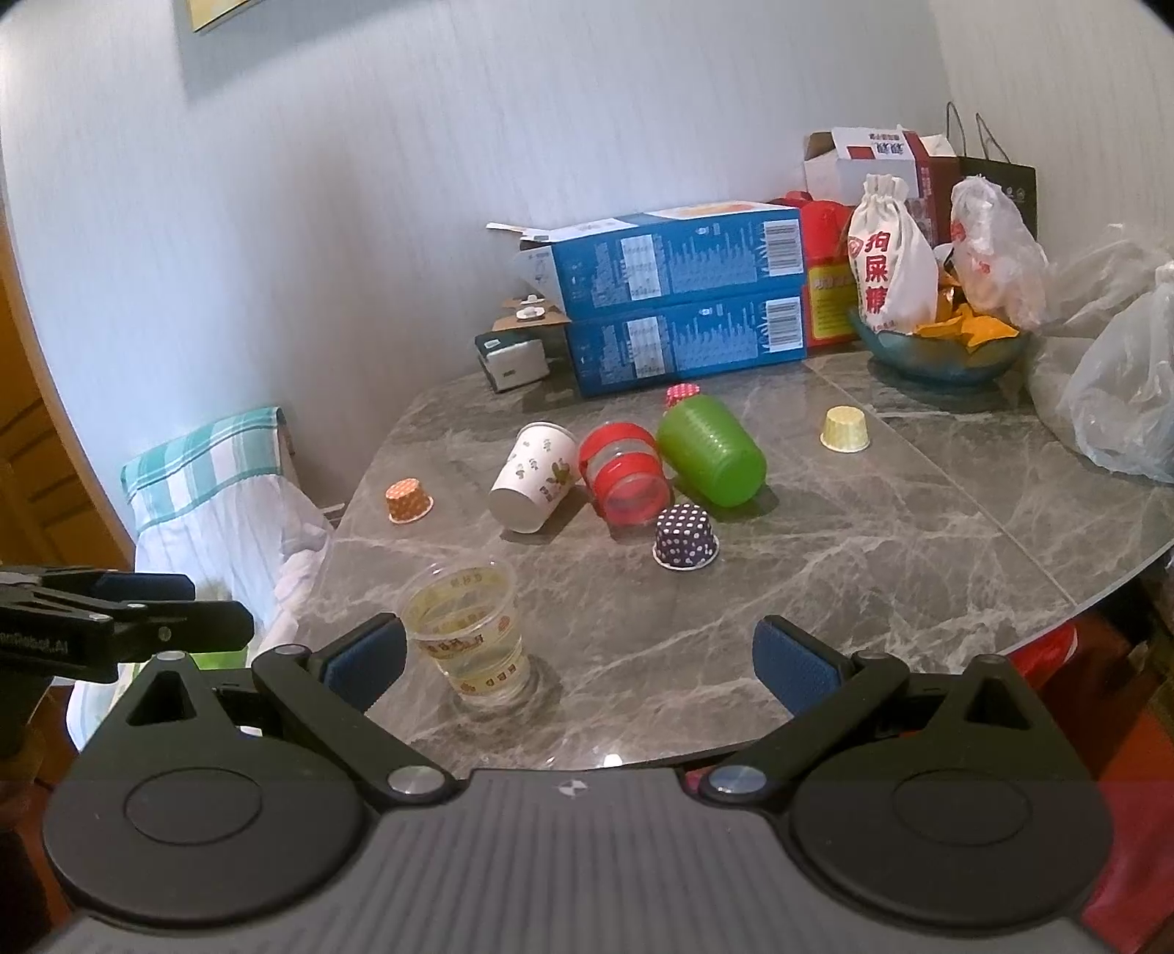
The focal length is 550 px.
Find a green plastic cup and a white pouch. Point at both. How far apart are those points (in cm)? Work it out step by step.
Green plastic cup: at (703, 439), depth ≈ 42.4 cm
White pouch: at (894, 266), depth ≈ 49.3 cm
Offset in the image plane ≈ 32.1 cm
Depth offset = 49.3 − 42.4 = 6.9 cm
Total distance = √(offset in the image plane² + depth offset²) = √(32.1² + 6.9²) = 32.8 cm
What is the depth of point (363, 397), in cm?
93.2
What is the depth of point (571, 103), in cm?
71.3
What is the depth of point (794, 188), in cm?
79.6
